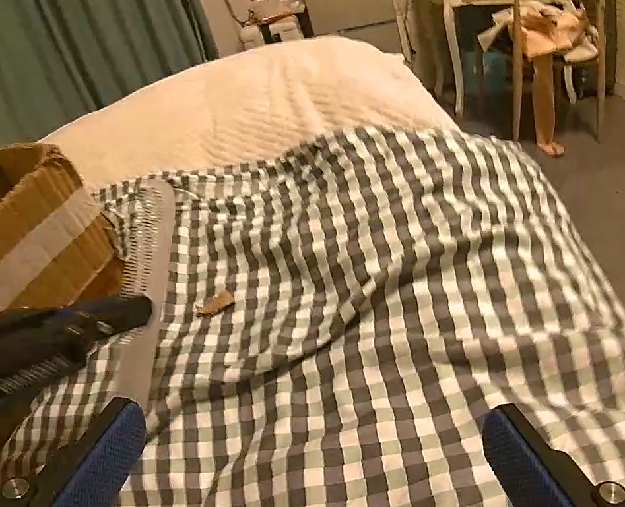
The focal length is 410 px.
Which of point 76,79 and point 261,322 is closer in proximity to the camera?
point 261,322

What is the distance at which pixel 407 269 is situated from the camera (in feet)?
0.823

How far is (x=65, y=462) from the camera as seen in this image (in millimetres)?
69

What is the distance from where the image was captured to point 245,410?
234 millimetres

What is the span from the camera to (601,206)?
1.159 metres

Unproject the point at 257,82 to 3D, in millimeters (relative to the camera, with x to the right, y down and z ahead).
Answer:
(-72, -224, 493)

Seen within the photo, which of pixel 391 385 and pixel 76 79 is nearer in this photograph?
pixel 391 385

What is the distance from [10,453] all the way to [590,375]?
407 millimetres

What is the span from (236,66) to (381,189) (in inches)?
14.43

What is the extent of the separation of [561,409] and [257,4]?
202.8 cm

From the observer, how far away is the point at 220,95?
50.9 centimetres

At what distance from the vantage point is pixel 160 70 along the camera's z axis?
2.115 metres

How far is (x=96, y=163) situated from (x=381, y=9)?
5.368ft

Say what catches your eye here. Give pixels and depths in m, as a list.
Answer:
- open cardboard box (18, 231): 0.242 m

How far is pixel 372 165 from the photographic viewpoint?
1.100 ft

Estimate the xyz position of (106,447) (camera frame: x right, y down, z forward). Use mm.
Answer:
(-51, 47, 82)

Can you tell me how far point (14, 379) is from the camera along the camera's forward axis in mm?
113

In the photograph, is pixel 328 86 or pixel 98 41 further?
pixel 98 41
